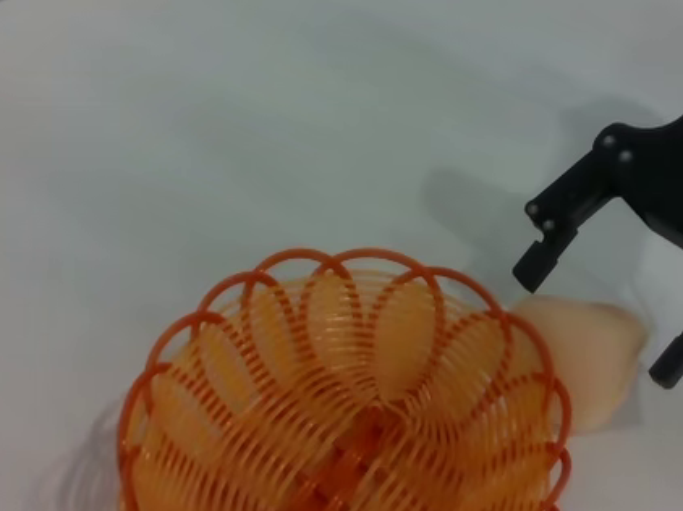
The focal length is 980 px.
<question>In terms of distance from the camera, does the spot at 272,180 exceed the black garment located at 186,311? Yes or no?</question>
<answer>no black garment visible</answer>
<question>Where in the image can you see the basket?</question>
<answer>345,453</answer>
<question>From the camera's point of view, is the spot at 330,264 more than 60 centimetres away? Yes or no?</question>
<answer>no</answer>
